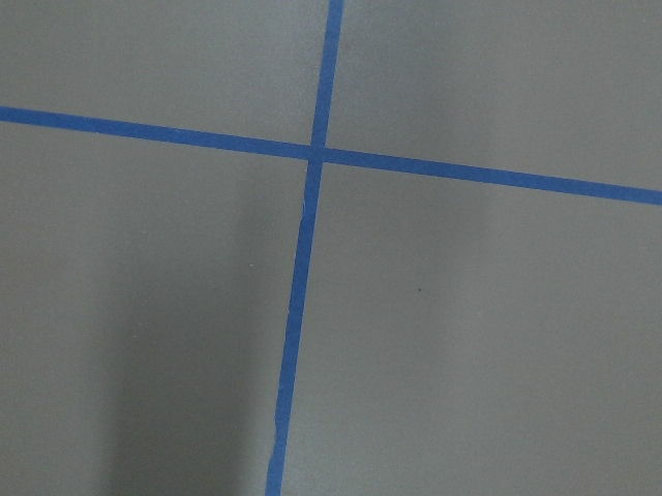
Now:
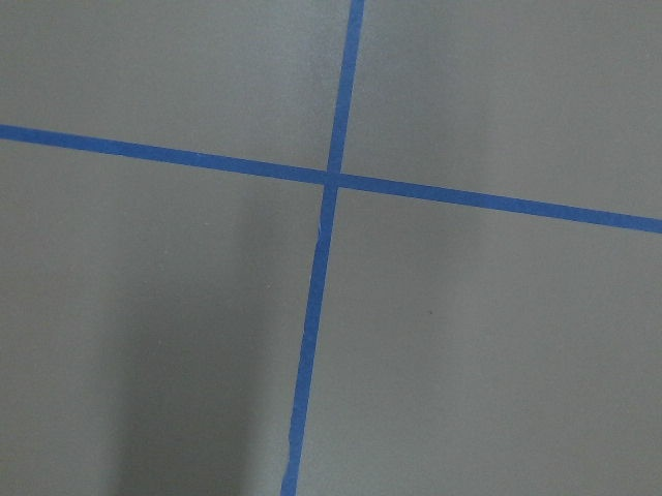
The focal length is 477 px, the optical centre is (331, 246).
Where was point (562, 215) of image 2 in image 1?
[556, 188]
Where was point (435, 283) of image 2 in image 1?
[425, 260]
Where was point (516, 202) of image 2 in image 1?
[508, 175]
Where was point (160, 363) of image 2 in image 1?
[141, 346]
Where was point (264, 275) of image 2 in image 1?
[246, 254]
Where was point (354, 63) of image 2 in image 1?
[337, 33]
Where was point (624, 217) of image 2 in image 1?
[621, 189]
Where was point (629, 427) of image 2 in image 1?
[627, 406]
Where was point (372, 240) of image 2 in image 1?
[359, 216]
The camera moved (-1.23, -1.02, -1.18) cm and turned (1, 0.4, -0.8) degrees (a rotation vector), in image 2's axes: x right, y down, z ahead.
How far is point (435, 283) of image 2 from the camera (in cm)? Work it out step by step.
Same point in image 1: (425, 260)
Lens distortion: small
Without the rotation = (425, 260) rotated by (-1, -0.4, 0.8) degrees = (421, 270)
Shift in x = 421 - 435 = -14 px
Pixels from centre = 421 - 331 = 90 px
Depth = (focal length × move right - pixels from centre × move ahead) / shift = (477 × (-1.23) - 90 × (-1.18)) / (-14) = (-586.71 - (-106.2)) / (-14) = -480.51 / (-14) = 34.3 cm
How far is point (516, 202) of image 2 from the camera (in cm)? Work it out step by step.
Same point in image 1: (508, 175)
Lens distortion: small
Without the rotation = (508, 175) rotated by (-1, -0.4, 0.8) degrees = (505, 186)
Shift in y = 186 - 202 = -16 px
Pixels from centre = 186 - 246 = -60 px
Depth = (focal length × move down - pixels from centre × move ahead) / shift = (477 × (-1.02) - (-60) × (-1.18)) / (-16) = (-486.54 - 70.8) / (-16) = -557.34 / (-16) = 34.8 cm
